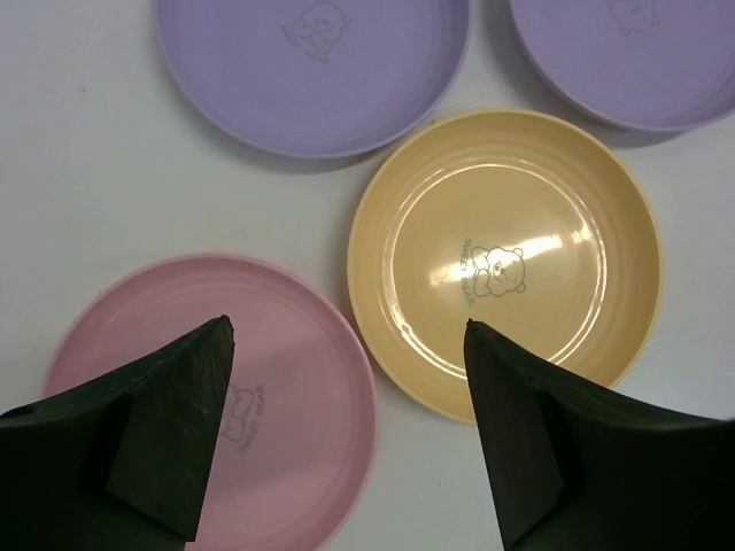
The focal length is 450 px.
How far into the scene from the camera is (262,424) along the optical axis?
0.940 ft

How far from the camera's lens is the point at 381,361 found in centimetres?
27.2

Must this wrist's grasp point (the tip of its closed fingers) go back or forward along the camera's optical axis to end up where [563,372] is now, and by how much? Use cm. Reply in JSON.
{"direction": "back", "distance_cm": 5.1}

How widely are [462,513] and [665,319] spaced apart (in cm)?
19.0

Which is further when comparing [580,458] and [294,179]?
[294,179]

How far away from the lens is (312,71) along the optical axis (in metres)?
0.298

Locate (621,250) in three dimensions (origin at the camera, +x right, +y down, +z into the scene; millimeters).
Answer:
(167, -17, 298)

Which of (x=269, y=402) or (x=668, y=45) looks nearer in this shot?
(x=269, y=402)

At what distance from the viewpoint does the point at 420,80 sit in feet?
0.980

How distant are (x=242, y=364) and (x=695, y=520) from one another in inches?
10.52

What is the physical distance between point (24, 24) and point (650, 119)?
425 millimetres

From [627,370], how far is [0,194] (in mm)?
416

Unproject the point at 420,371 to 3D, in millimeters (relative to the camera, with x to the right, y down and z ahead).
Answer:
(31, 61, 287)

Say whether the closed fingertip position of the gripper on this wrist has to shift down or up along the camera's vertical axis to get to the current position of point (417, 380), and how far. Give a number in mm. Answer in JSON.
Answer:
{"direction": "down", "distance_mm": 47}

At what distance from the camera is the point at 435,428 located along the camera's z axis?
294mm

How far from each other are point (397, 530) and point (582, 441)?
26.3 centimetres

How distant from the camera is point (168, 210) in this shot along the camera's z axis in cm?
29.4

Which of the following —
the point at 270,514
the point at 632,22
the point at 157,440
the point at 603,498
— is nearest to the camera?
the point at 603,498

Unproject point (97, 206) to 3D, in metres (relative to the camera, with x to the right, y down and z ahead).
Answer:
(-0.180, -0.046, 0.292)

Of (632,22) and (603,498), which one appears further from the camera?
(632,22)

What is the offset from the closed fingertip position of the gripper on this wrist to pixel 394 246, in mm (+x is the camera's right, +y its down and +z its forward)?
(22, -38, 146)

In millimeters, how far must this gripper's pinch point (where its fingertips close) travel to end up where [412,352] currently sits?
148

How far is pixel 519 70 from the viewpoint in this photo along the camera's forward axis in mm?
310

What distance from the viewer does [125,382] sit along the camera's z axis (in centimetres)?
9.0

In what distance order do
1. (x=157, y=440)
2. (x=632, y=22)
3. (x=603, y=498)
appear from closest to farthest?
(x=603, y=498)
(x=157, y=440)
(x=632, y=22)

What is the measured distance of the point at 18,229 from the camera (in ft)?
0.947

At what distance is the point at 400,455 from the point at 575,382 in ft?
0.734
